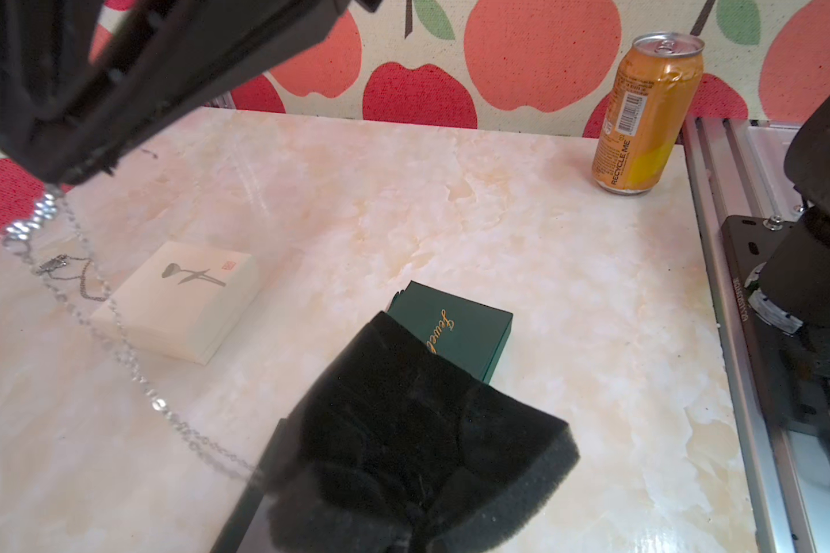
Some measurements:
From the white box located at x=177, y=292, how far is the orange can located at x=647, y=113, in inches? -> 16.1in
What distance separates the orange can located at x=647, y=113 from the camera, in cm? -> 33.0cm
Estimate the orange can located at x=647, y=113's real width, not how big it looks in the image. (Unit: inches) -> 2.6in
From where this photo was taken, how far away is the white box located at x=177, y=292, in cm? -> 29.5cm
